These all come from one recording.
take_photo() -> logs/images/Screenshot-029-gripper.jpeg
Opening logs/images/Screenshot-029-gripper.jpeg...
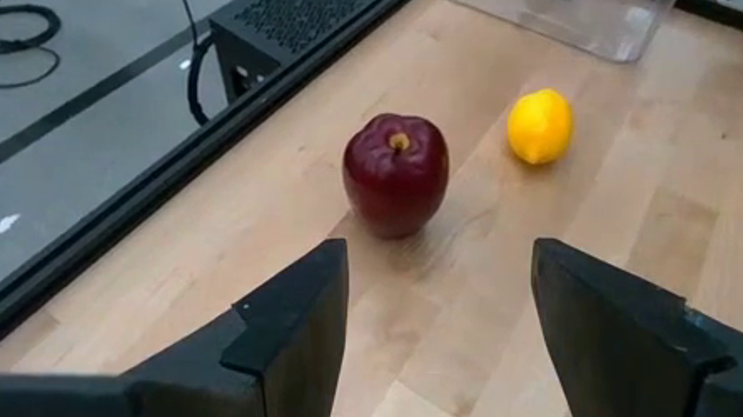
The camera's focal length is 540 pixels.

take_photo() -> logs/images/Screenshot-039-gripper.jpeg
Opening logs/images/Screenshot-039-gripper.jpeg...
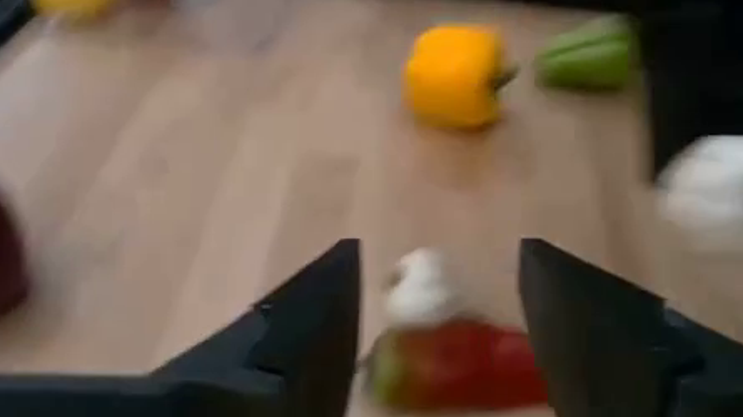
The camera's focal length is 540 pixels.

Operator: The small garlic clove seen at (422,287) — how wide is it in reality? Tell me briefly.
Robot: Maybe 39 mm.
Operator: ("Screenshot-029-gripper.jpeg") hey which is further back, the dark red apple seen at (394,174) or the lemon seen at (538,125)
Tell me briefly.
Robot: Probably the lemon.
